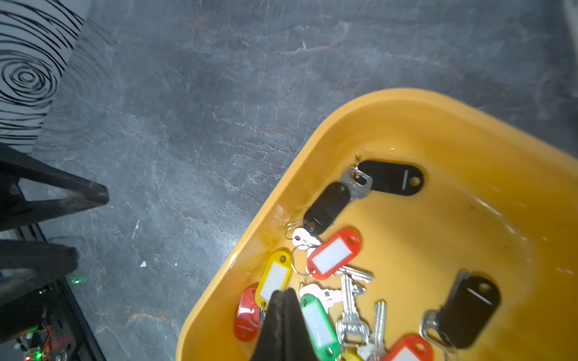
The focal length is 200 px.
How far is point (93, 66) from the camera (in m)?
0.34
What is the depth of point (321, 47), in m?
0.19
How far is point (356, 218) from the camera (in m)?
0.17
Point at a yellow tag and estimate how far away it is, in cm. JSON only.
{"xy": [275, 276], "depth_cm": 18.0}
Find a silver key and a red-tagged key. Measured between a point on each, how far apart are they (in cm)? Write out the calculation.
Silver key: at (350, 326), depth ≈ 15.9 cm
Red-tagged key: at (338, 251), depth ≈ 16.6 cm
Gap across the image ≈ 5.3 cm
Depth gap = 16.6 - 15.9 = 0.7 cm
Total distance = √(gap across the image² + depth gap²) = √(5.3² + 0.7²) = 5.3 cm
